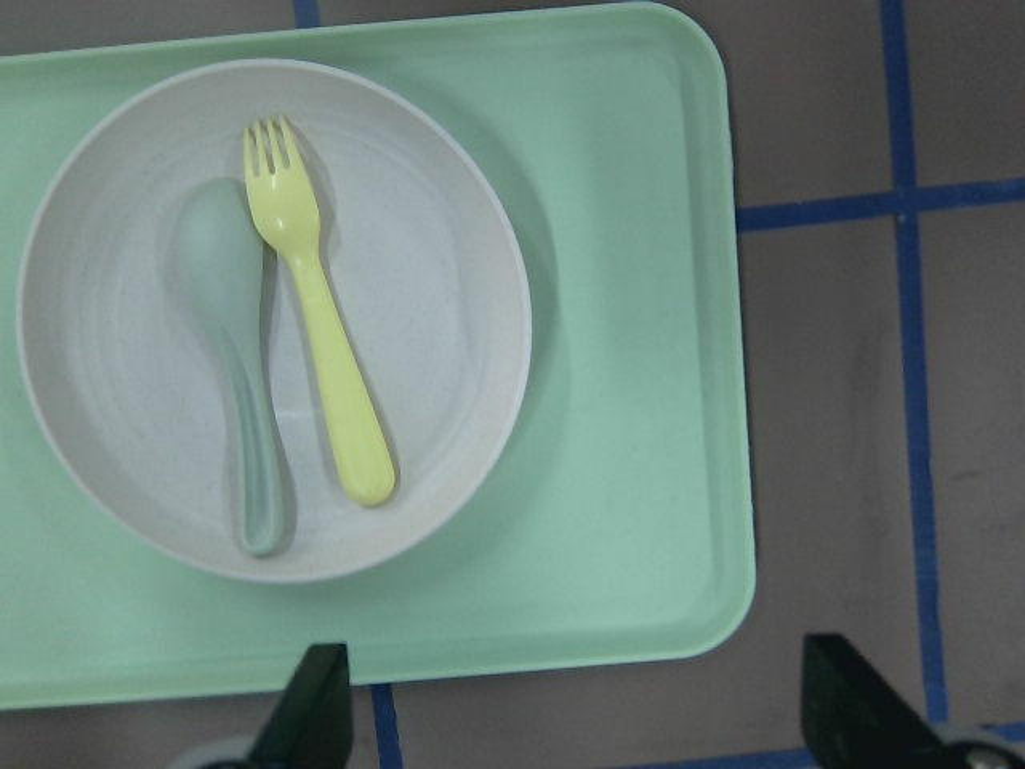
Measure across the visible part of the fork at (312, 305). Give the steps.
True span ≈ 15.4 cm
Edges: (258, 120), (370, 504)
Span in the image = √((370 − 258)² + (504 − 120)²) = 400 px
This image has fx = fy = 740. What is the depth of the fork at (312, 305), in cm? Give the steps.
Depth = focal length × true span / span in the image = 740 × 15.4 / 400 = 28.5 cm
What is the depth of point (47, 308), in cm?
27.8
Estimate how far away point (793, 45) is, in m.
0.288
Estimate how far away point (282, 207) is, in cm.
28.0
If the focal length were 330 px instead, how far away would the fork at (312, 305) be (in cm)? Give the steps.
Depth = focal length × true span / span in the image = 330 × 15.4 / 400 = 12.7 cm
